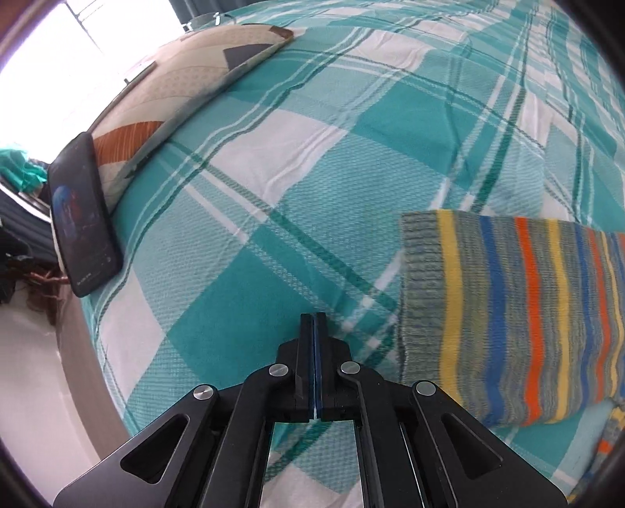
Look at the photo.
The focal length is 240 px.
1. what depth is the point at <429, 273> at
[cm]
Roughly 9.4 cm from the viewpoint.
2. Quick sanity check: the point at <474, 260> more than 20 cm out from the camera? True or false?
False.
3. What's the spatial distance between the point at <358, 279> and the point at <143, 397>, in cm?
About 13.9 cm.
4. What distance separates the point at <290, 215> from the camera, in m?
Maybe 0.120 m.
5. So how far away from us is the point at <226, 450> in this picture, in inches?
Depth: 1.6 in.
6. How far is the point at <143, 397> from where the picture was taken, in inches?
Roughly 3.9 in from the viewpoint.
